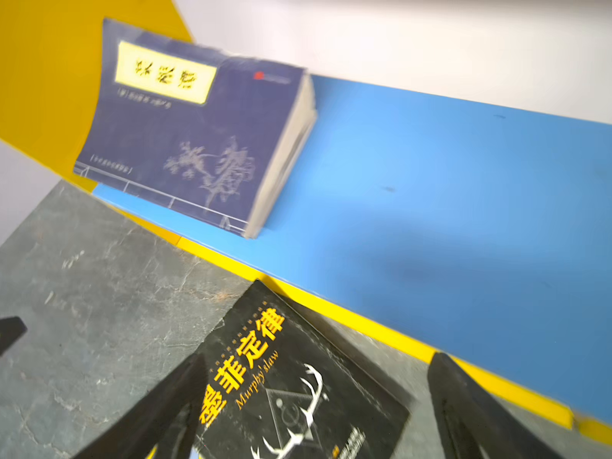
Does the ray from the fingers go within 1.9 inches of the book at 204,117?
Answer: nope
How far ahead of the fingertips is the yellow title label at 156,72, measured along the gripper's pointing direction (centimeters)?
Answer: 19.6
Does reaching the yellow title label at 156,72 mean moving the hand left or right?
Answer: left
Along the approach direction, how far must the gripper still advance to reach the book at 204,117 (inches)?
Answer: 6.4
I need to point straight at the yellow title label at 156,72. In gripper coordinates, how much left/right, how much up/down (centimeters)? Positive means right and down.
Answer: [-13.7, -9.5]
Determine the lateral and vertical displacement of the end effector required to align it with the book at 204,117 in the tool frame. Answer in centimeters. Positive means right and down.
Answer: [-8.9, -6.4]
